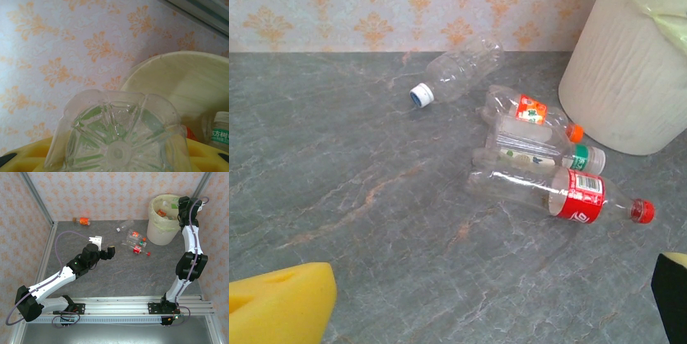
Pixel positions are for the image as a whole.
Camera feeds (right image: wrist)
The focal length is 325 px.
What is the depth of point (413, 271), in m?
0.329
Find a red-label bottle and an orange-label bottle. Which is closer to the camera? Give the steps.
Red-label bottle: at (579, 197), depth ≈ 37.5 cm
Orange-label bottle: at (526, 109), depth ≈ 45.6 cm
Depths: 37.5 < 45.6
Closer to the camera: red-label bottle
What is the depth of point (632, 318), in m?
0.355
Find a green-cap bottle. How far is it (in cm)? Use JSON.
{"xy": [538, 153], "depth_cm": 41.5}
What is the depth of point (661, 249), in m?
0.425
